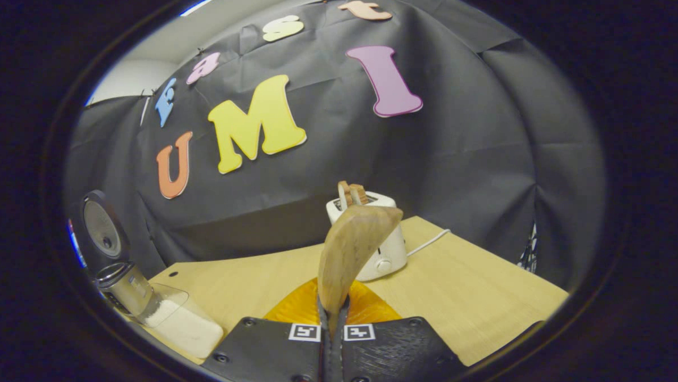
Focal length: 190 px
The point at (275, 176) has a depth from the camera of 22 in.
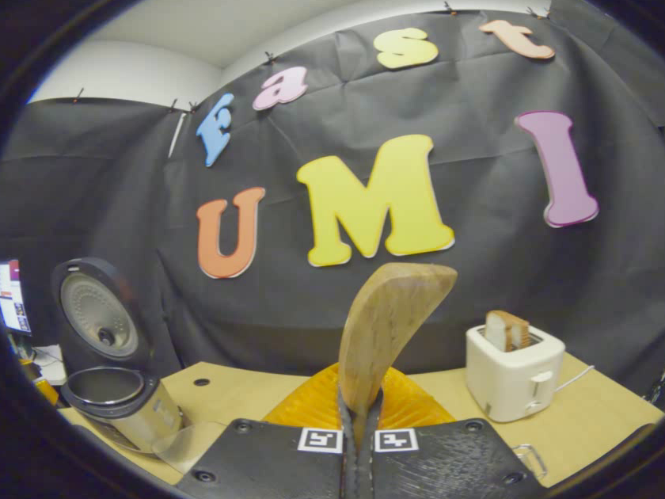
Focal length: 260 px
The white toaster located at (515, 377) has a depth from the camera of 10 in.
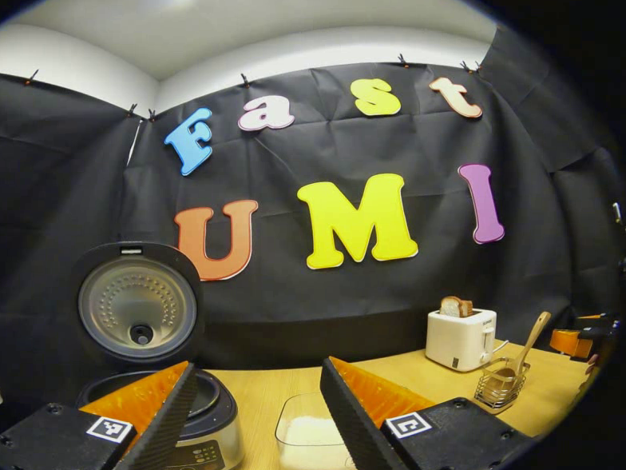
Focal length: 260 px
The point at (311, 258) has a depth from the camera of 29 in.
